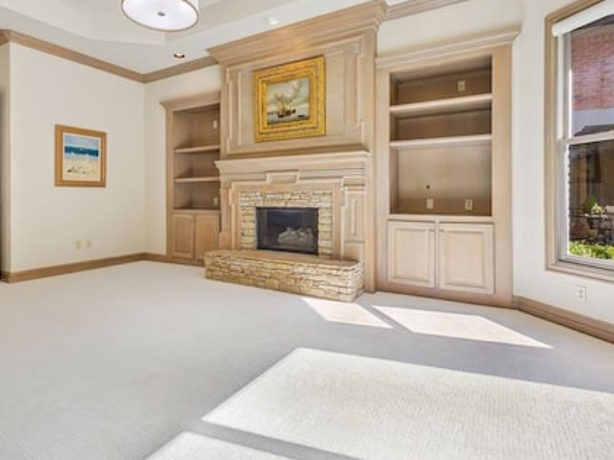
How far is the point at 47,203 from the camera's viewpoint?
185 inches

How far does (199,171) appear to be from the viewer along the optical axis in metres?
6.07

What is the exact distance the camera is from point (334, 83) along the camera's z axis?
13.8 ft

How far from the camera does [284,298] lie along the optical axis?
393 cm

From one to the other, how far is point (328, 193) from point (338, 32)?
182 centimetres

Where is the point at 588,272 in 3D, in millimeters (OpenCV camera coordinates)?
(2177, 313, 3128)

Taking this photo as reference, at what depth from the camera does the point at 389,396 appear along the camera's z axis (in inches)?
82.1

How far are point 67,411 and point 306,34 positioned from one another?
13.6ft

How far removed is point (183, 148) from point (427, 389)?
5.02 metres

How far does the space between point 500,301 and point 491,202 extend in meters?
0.95

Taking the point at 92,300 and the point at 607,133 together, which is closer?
the point at 607,133

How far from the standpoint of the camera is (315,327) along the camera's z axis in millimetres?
3083

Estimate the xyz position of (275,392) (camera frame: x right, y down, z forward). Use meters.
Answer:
(-0.18, 0.86, 2.07)

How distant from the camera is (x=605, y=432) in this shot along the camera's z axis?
185cm

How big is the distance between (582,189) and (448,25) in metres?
2.00

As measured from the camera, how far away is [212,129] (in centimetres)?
590

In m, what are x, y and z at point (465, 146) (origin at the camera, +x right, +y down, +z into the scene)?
(1.69, -0.91, 4.10)

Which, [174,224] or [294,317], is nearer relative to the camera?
[294,317]

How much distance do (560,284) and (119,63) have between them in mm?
6093

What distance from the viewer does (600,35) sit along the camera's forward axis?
3.02 meters

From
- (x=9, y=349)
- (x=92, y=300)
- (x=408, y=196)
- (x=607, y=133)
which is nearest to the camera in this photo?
(x=9, y=349)

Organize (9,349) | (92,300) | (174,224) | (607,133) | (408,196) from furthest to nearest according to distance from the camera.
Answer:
(174,224)
(408,196)
(92,300)
(607,133)
(9,349)

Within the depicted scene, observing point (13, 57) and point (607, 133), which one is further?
point (13, 57)
